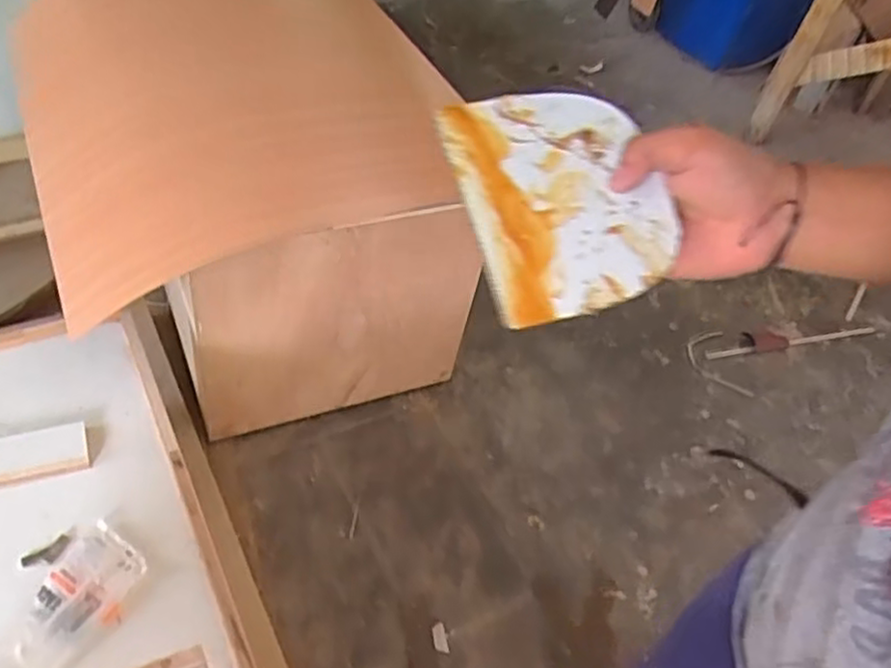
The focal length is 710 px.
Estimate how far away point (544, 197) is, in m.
0.41
